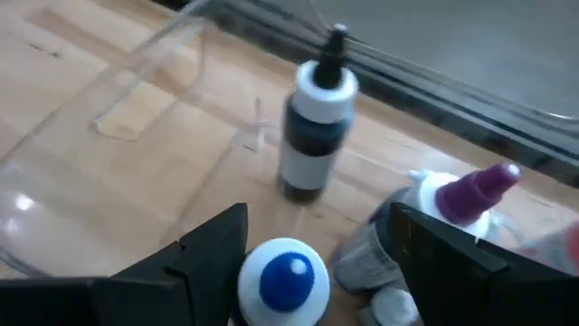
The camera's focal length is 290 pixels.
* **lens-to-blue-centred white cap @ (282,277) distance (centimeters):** 7.2
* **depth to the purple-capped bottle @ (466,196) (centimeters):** 11.1
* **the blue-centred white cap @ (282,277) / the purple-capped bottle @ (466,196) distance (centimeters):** 8.0
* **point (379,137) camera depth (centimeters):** 24.5
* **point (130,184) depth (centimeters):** 20.1
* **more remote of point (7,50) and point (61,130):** point (7,50)
